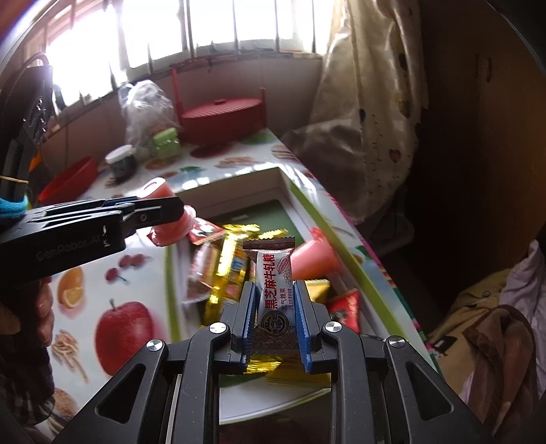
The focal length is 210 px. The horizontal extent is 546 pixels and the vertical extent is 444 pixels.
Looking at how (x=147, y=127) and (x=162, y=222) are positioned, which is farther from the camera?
(x=147, y=127)

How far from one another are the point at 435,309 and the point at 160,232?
3.233 ft

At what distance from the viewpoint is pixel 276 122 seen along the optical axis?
66.3 cm

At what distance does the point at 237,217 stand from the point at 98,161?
674 millimetres

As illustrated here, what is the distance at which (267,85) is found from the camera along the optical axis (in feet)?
1.876

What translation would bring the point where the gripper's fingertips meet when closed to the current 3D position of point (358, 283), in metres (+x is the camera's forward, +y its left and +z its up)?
(0.028, -0.069, -0.005)

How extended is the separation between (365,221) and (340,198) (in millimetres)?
103

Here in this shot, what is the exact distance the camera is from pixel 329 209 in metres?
0.254

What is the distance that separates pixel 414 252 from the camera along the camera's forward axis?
2.568 feet

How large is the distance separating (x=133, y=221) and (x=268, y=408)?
15.1 cm

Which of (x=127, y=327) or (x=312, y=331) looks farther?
(x=127, y=327)

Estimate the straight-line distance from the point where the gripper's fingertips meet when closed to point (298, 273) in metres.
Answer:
0.042

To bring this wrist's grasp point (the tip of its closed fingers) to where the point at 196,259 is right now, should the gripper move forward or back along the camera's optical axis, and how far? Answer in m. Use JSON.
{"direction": "forward", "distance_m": 0.053}

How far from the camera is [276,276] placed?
0.116 meters

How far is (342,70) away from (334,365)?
76.7cm

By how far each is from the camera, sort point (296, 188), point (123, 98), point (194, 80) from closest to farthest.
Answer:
point (296, 188), point (123, 98), point (194, 80)

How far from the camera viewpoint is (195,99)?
0.527 m

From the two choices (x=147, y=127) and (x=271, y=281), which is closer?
(x=271, y=281)

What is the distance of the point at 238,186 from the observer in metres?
0.265

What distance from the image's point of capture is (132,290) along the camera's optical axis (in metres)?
0.185

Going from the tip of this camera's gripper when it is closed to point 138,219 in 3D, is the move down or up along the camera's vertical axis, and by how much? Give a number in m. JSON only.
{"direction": "up", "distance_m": 0.044}

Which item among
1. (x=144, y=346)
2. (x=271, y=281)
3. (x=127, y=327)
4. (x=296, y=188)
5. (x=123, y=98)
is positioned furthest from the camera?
(x=123, y=98)

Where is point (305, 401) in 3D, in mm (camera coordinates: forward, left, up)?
(89, -19, -95)

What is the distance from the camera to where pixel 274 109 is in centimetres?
63.3

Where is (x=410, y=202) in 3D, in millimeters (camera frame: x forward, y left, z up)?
(711, -561, 122)

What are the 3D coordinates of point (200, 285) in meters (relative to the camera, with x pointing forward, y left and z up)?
(0.164, 0.060, -0.044)

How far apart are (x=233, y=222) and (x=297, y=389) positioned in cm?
18.7
